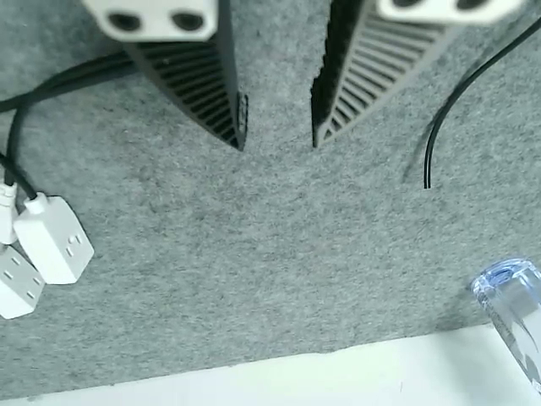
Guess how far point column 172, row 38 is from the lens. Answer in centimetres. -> 7.8 cm
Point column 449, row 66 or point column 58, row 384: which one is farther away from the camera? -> Point column 58, row 384
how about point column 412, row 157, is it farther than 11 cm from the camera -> Yes
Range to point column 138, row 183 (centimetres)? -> 23.5 cm
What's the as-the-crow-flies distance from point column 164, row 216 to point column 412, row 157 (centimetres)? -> 17.1 cm
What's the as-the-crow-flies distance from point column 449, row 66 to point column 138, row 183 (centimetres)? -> 19.4 cm
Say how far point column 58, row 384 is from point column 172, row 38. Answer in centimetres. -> 42.2 cm
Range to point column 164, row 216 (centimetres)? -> 25.6 cm
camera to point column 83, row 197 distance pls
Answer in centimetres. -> 23.5 cm
